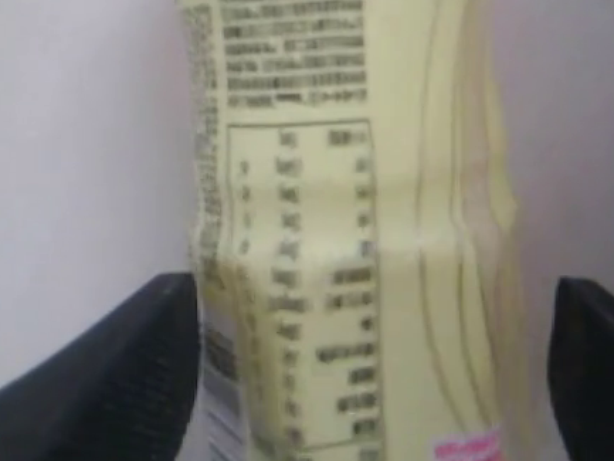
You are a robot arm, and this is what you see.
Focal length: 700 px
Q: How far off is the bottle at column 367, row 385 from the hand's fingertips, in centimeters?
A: 1.9
